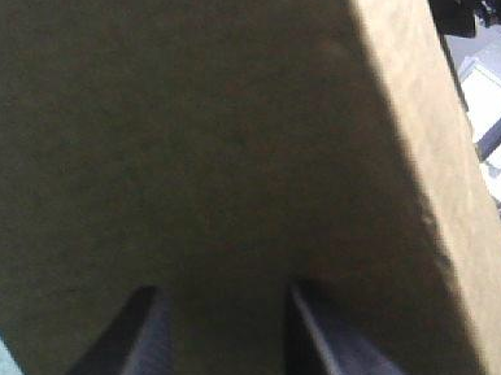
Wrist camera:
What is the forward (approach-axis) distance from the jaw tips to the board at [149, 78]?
~0.7 centimeters

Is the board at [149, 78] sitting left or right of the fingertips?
left

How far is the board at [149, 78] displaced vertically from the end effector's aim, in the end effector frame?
up by 4.7 centimeters

